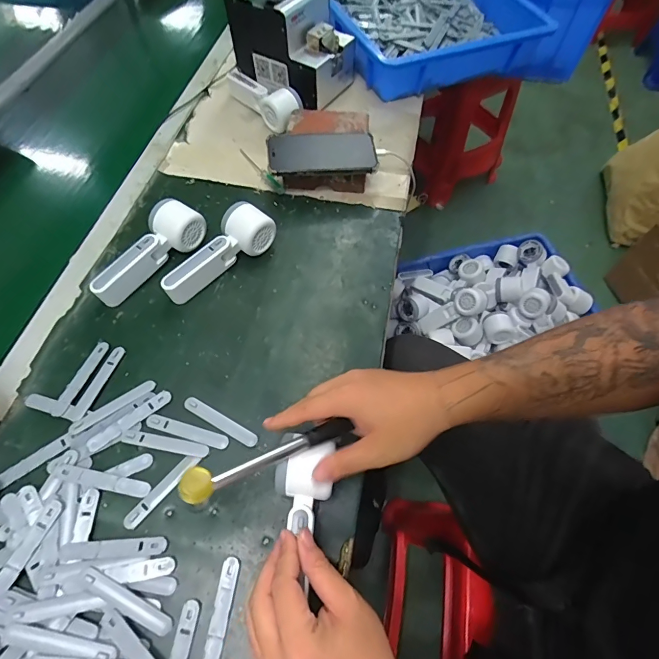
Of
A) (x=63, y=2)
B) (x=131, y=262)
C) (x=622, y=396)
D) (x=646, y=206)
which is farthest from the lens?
(x=646, y=206)

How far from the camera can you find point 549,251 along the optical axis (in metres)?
1.050

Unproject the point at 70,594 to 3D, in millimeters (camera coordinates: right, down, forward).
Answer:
(-232, 237, 349)

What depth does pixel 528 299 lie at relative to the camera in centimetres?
87.1

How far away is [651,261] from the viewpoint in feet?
4.360

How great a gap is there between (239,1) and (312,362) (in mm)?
586

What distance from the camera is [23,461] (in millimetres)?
408

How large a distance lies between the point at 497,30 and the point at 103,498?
110.3 cm

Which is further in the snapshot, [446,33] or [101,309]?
[446,33]

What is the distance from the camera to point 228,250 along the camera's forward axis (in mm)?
519

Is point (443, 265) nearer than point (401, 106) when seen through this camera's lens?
No

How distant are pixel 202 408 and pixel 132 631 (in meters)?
0.204

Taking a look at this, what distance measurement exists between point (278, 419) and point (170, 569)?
0.173 m

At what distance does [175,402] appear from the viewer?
446 mm

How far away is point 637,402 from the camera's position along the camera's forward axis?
1.162 feet

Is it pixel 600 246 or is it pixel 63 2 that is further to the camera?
pixel 600 246

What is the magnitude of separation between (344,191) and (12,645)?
63.2 cm

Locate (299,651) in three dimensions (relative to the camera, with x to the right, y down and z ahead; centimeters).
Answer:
(-2.1, 22.1, 26.7)

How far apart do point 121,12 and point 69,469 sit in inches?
68.47

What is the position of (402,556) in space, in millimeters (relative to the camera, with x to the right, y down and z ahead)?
(165, 510, 878)

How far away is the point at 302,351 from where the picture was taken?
18.95 inches

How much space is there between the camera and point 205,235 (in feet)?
1.798

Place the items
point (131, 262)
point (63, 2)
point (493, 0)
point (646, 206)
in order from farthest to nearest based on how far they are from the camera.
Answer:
point (646, 206) > point (63, 2) > point (493, 0) > point (131, 262)
